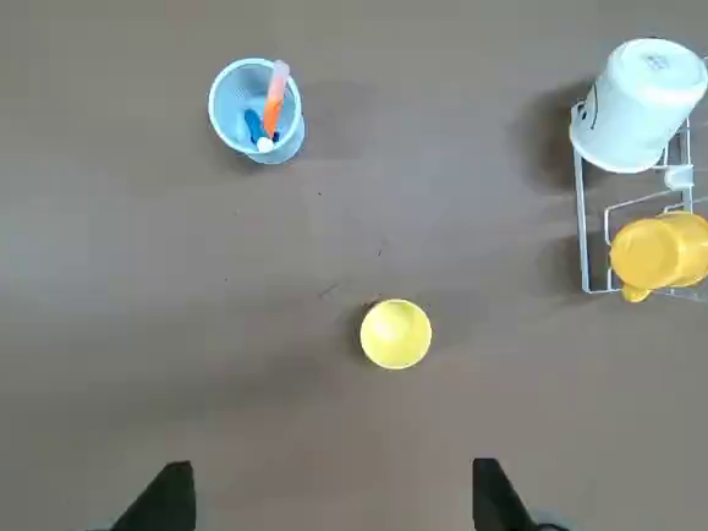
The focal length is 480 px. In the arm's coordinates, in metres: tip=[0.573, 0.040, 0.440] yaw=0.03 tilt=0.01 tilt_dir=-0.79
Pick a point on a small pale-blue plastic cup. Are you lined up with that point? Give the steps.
Small pale-blue plastic cup: at (237, 91)
Spot straight below the gripper: (355, 297)
Gap right in the image: about -0.118 m
Gap up in the image: about 0.226 m
Image right, in the arm's axes = (cos(yaw), sin(yaw)) = (cos(0.03), sin(0.03)) = (1.000, 0.030)
Image up, in the arm's axes = (-sin(yaw), cos(yaw)) = (-0.030, 1.000)
Move = gap right * image right + gap up * image up = -0.118 * (1.000, 0.030) + 0.226 * (-0.030, 1.000) = (-0.125, 0.222) m
Target = tip + move = (0.573, 0.040) + (-0.125, 0.222) = (0.448, 0.262) m
Distance to move = sqrt((-0.125)^2 + 0.222^2) = 0.255 m
Lined up (within 0.02 m)? 0.255 >= 0.02, so no
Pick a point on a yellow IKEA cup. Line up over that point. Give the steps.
Yellow IKEA cup: at (670, 250)
Spot straight below the gripper: (355, 297)
Gap right in the image: about 0.283 m
Gap up in the image: about 0.060 m
Image right, in the arm's axes = (cos(yaw), sin(yaw)) = (cos(0.03), sin(0.03)) = (1.000, 0.030)
Image up, in the arm's axes = (-sin(yaw), cos(yaw)) = (-0.030, 1.000)
Move = gap right * image right + gap up * image up = 0.283 * (1.000, 0.030) + 0.060 * (-0.030, 1.000) = (0.281, 0.068) m
Target = tip + move = (0.573, 0.040) + (0.281, 0.068) = (0.854, 0.108) m
Distance to move = sqrt(0.281^2 + 0.068^2) = 0.289 m
Lined up before the move (within 0.02 m)? 0.289 >= 0.02, so no
